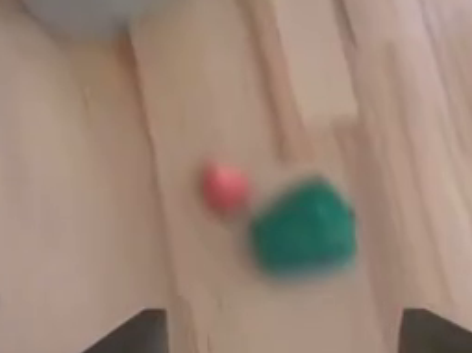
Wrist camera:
Q1. Find the true width of the red toy fruit at (226,191). In m, please.
A1. 0.025 m.

Q2. Distance of the red toy fruit at (226,191) from the lens, in m?
A2. 0.313 m.

